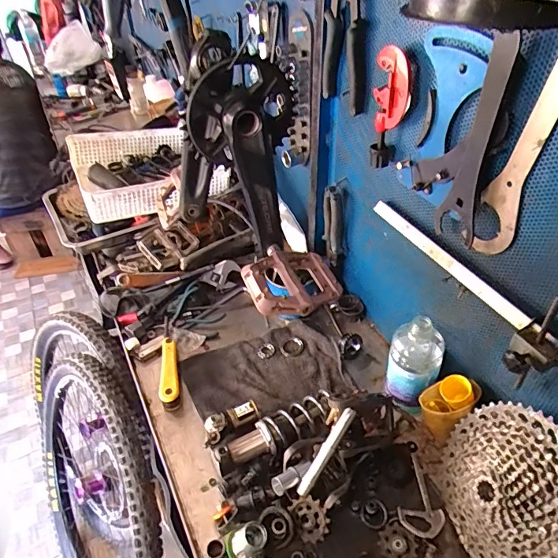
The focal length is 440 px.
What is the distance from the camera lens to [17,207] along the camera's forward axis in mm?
1965

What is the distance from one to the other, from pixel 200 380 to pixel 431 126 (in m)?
0.519

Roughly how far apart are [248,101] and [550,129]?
0.294m

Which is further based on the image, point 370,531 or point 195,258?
point 195,258

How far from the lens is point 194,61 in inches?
16.83

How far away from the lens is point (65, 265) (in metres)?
2.245

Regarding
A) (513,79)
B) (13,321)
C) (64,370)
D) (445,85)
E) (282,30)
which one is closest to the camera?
(513,79)

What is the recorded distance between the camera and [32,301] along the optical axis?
84.98 inches

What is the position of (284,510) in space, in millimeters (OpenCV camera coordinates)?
(7, 297, 565)

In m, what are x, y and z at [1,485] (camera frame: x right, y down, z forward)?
(-0.955, 0.709, 1.511)

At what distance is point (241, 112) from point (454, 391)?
1.494 ft

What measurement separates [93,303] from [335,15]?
6.100ft

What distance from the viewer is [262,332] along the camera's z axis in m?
0.813

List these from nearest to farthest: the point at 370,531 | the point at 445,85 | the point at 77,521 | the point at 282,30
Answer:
1. the point at 445,85
2. the point at 370,531
3. the point at 282,30
4. the point at 77,521

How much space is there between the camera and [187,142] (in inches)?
18.51

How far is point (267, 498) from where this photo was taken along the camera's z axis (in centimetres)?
57.4

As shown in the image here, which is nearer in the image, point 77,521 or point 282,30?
point 282,30

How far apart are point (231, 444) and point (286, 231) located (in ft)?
1.480

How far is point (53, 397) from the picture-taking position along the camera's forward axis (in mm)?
1261

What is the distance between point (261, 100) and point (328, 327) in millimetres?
478

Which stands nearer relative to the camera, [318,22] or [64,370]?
[318,22]

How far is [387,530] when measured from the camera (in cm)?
55.5

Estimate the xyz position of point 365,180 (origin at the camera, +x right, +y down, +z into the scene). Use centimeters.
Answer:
(13.6, -15.5, 69.3)
